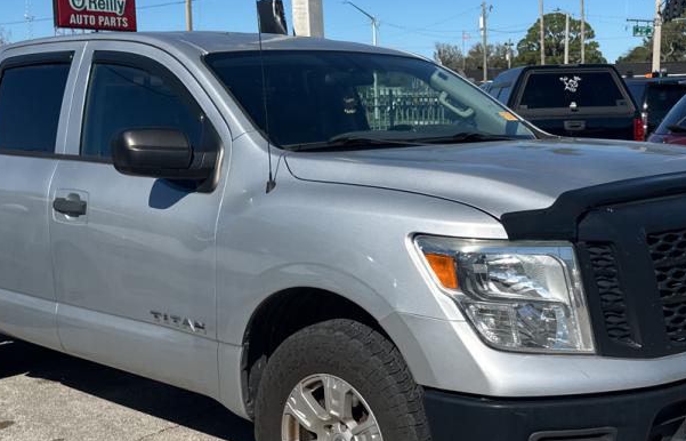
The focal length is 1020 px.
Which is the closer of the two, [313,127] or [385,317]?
[385,317]

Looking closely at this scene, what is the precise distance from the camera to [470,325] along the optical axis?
2.97 m

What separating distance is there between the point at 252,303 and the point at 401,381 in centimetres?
74

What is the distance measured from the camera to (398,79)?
183 inches

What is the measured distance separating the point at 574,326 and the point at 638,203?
477mm

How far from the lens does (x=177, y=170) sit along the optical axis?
3.86m

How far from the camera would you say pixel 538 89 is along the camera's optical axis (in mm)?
12832

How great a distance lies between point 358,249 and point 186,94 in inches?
52.0

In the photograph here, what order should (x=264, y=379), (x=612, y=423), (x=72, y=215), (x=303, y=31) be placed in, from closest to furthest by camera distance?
(x=612, y=423)
(x=264, y=379)
(x=72, y=215)
(x=303, y=31)

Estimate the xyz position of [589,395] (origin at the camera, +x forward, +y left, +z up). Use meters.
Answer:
(2.92, -0.72, -0.51)

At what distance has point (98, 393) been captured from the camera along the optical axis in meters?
5.71

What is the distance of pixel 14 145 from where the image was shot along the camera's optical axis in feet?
16.9

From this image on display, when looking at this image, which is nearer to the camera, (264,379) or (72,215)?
(264,379)

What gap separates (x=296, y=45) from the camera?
463 centimetres

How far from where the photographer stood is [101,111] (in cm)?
467

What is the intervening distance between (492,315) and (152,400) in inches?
119

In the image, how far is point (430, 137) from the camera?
14.0 ft

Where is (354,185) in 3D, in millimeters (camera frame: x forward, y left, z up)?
(3425, -40, 117)

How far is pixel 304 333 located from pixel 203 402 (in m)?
2.26

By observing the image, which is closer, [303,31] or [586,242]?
[586,242]

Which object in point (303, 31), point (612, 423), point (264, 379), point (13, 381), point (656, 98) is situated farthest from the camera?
point (656, 98)

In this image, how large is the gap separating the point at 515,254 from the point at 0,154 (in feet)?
10.2

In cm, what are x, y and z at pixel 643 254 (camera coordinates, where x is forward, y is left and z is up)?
(306, -92, -10)
